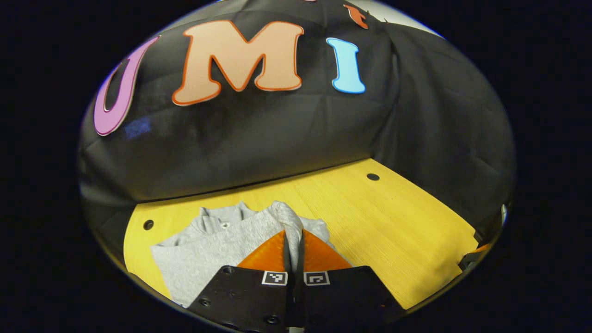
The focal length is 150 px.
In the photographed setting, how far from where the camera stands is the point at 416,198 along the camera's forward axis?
37.2 cm

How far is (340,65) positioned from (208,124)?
44.0cm

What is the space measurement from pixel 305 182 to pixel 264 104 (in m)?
0.298

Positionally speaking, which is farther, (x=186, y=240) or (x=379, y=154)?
(x=379, y=154)

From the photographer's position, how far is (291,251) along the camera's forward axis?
0.325 ft

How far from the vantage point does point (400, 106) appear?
1.594ft

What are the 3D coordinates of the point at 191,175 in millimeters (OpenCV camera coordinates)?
(-291, 21, 338)

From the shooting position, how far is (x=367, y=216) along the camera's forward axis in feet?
1.104

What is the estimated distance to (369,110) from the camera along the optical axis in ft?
1.548

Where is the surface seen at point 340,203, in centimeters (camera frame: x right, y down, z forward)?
(12.5, 11.0, 39.0)

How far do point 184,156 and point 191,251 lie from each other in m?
0.264

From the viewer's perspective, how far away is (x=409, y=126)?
19.53 inches

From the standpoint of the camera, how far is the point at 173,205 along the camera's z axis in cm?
34.6

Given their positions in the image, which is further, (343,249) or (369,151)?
(369,151)

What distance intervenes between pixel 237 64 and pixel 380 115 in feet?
1.824

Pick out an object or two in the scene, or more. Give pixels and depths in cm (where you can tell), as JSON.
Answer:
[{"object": "grey garment", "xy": [217, 245], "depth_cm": 23.8}, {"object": "black cloth wall", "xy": [259, 138], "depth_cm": 38.8}, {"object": "sleeve", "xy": [287, 217]}, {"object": "yellow wooden table", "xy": [393, 222], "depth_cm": 30.6}]

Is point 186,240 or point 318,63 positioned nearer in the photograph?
point 186,240

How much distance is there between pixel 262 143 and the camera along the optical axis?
400 mm
